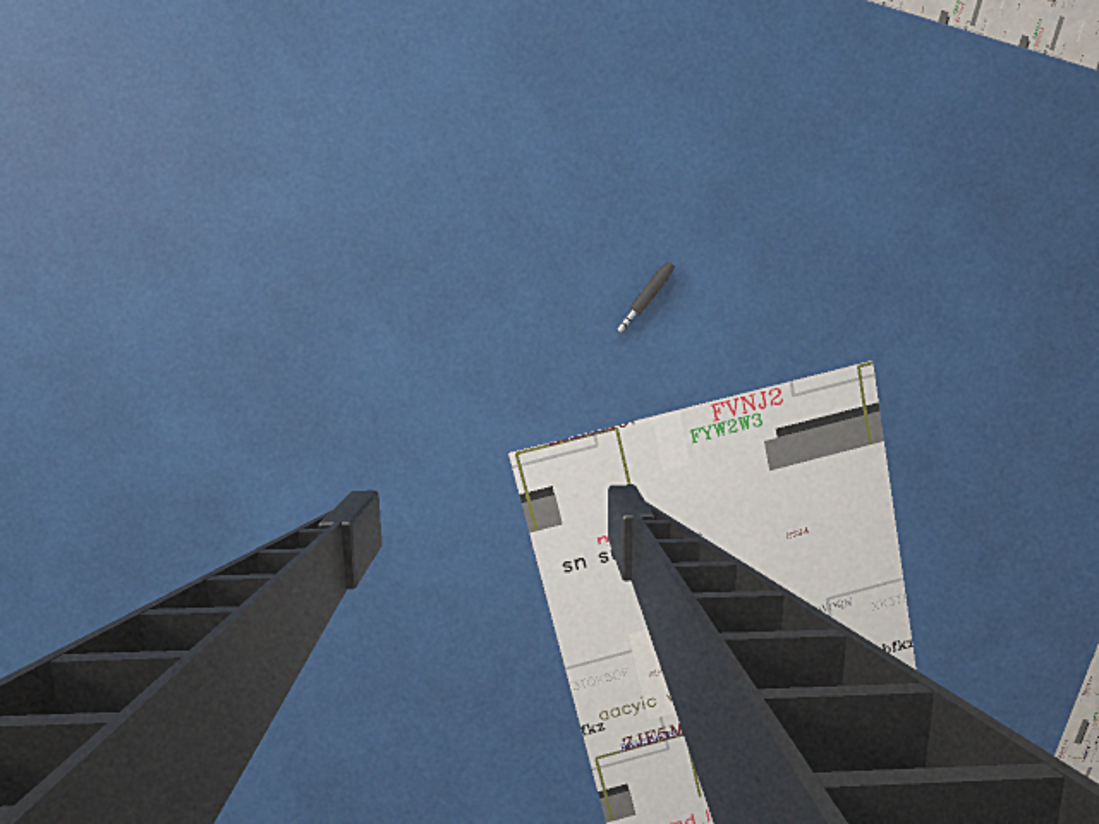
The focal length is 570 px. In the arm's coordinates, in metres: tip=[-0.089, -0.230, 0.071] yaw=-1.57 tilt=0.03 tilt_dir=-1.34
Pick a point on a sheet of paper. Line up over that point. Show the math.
Sheet of paper: pixel (749, 496)
Spot straight below the gripper: (501, 418)
Gap right in the image: about 0.140 m
Gap up in the image: about -0.050 m
Image right, in the arm's axes = (cos(yaw), sin(yaw)) = (cos(-1.57), sin(-1.57)) = (0.001, -1.000)
Image up, in the arm's axes = (-sin(yaw), cos(yaw)) = (1.000, 0.001)
Move = gap right * image right + gap up * image up = 0.140 * (0.001, -1.000) + (-0.050) * (1.000, 0.001) = (-0.050, -0.140) m
New position = tip + move = (-0.089, -0.230) + (-0.050, -0.140) = (-0.139, -0.370) m
Distance to move = sqrt((-0.050)^2 + (-0.140)^2) = 0.149 m
Already lined up (within 0.02 m)? 0.149 >= 0.02, so no
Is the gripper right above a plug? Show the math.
Plug: pixel (648, 294)
Spot straight below the gripper: (501, 418)
Gap right in the image: about 0.078 m
Gap up in the image: about 0.065 m
Image right, in the arm's axes = (cos(yaw), sin(yaw)) = (cos(-1.57), sin(-1.57)) = (0.001, -1.000)
Image up, in the arm's axes = (-sin(yaw), cos(yaw)) = (1.000, 0.001)
Move = gap right * image right + gap up * image up = 0.078 * (0.001, -1.000) + 0.065 * (1.000, 0.001) = (0.065, -0.078) m
New position = tip + move = (-0.089, -0.230) + (0.065, -0.078) = (-0.024, -0.308) m
Distance to move = sqrt(0.065^2 + (-0.078)^2) = 0.102 m
Lined up (within 0.02 m)? 0.102 >= 0.02, so no
